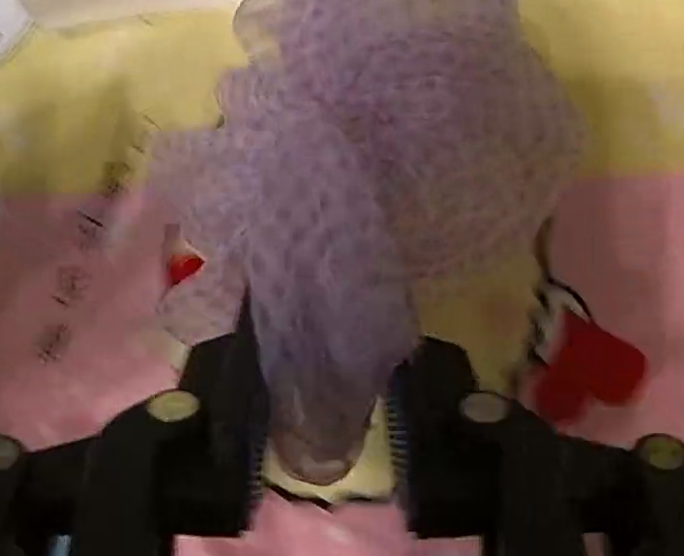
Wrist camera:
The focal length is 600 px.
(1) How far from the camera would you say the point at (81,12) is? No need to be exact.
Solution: 0.21 m.
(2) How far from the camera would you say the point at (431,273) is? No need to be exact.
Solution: 0.12 m.
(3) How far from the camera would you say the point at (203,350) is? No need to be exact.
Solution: 0.10 m.
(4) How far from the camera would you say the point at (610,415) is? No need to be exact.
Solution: 0.15 m.
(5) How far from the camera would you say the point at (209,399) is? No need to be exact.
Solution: 0.09 m.
